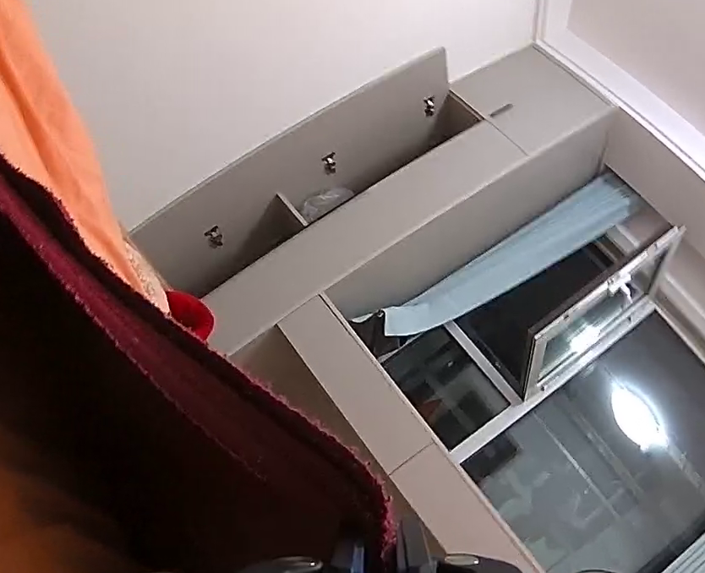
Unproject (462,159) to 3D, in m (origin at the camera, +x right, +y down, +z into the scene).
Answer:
(0.427, -0.509, 2.422)

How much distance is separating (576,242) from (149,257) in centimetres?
181.1

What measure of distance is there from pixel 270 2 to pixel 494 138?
1.079 metres

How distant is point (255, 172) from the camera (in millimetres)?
2304

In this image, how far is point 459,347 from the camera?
2.804 metres

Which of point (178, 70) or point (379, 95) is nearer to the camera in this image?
point (178, 70)

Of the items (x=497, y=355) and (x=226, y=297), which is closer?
(x=226, y=297)

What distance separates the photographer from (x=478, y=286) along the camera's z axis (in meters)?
2.550

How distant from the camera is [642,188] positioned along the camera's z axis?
2.653m

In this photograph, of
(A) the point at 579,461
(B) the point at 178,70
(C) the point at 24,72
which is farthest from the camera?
(A) the point at 579,461

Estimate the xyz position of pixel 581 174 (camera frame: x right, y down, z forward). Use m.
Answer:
(1.046, -0.545, 2.753)

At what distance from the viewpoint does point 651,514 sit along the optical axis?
245.4 centimetres

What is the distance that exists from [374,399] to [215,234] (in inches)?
35.97

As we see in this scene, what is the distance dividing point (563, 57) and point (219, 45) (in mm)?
1617

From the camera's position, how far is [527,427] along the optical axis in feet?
8.768

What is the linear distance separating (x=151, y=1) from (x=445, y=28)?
122.6 centimetres

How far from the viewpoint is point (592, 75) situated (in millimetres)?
2600

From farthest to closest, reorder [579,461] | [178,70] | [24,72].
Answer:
[579,461] > [178,70] > [24,72]

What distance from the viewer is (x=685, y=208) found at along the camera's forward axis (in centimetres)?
246.7

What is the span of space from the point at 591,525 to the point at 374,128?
1933 millimetres

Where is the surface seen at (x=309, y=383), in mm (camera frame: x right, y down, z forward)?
(-169, 379, 2448)

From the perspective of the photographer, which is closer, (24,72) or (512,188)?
(24,72)

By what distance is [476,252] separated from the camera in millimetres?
2664
